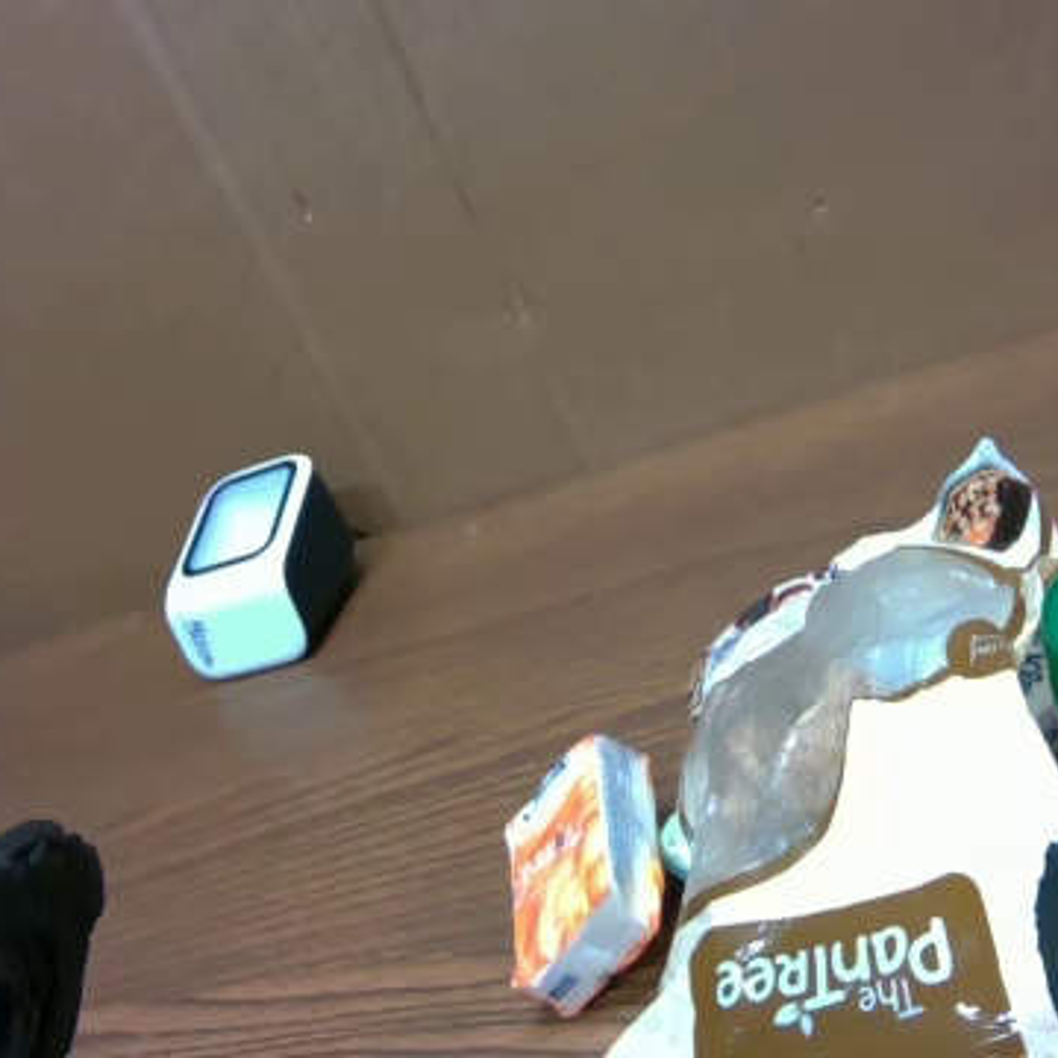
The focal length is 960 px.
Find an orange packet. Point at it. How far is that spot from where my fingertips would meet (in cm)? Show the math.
Where the fingertips would meet: pixel (583, 875), depth: about 9.5 cm
Orange packet: pixel (583, 850), depth: about 29.6 cm
Forward = object depth - fingertip depth = 29.6 - 9.5 = 20.1 cm
Right of the fingertips: about 0.0 cm
Down from the fingertips: about 6.6 cm
Straight-line distance = sqrt(forward^2 + right^2 + down^2) = sqrt(20.1^2 + 0.0^2 + 6.6^2) = 21.2 cm
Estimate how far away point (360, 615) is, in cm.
60.3
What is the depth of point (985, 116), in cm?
51.2
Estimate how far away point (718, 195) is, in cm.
55.5
